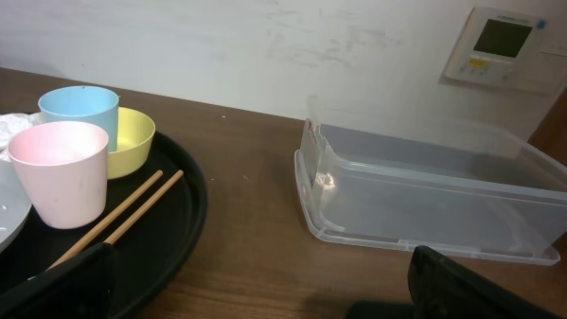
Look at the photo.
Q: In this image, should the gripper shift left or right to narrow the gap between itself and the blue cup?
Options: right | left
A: left
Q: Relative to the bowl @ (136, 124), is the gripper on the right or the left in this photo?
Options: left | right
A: right
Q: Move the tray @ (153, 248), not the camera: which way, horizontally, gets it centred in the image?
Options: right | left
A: right
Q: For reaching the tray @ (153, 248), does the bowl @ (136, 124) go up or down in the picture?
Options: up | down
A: down
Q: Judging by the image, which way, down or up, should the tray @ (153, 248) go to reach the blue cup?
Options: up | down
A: up
